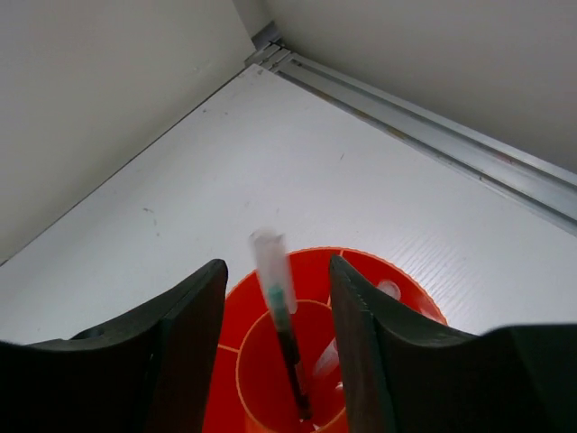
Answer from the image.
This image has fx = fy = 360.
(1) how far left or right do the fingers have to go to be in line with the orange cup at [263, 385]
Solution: About 1cm left, I think.
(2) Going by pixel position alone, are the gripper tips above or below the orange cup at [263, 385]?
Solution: In the frame, the gripper tips are above the orange cup at [263, 385].
